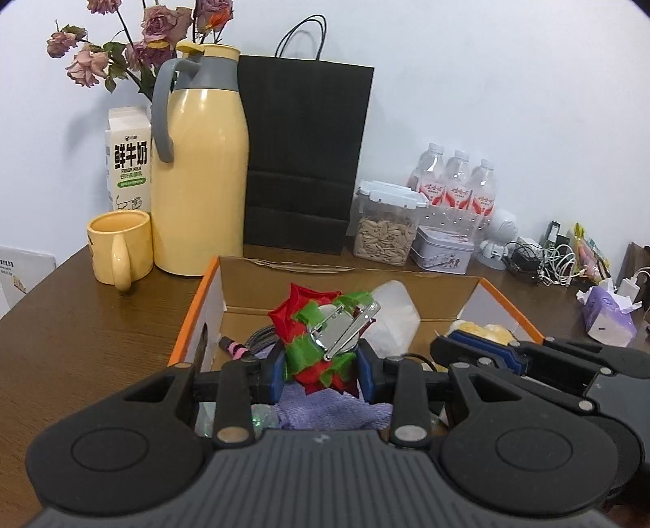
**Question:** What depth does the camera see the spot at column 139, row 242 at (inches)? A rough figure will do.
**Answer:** Roughly 13 inches.

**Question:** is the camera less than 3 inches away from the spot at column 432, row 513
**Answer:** Yes.

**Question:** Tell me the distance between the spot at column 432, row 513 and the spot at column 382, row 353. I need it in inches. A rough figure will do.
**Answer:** Roughly 9 inches.

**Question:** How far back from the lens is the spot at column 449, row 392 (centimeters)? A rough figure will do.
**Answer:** Roughly 9 centimeters.

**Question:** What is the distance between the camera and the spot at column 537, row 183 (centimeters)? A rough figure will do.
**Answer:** Roughly 59 centimeters.

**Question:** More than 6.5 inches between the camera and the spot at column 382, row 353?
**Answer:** Yes.

